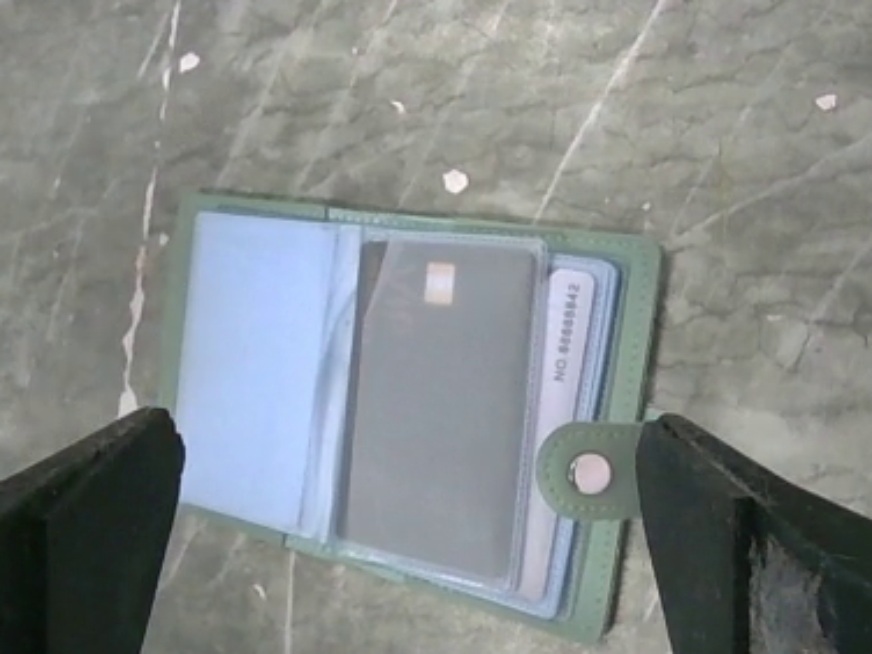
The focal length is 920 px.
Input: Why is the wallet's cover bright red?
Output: The wallet's cover isn't red; it is green.
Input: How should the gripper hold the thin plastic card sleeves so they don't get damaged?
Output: Gently, without bending or tearing them
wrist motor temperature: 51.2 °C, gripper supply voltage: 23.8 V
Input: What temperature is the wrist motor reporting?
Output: The wrist motor is reporting 51.2 °C.
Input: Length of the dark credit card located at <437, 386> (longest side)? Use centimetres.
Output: 9.1 cm
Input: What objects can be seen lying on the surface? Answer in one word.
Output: Wallet
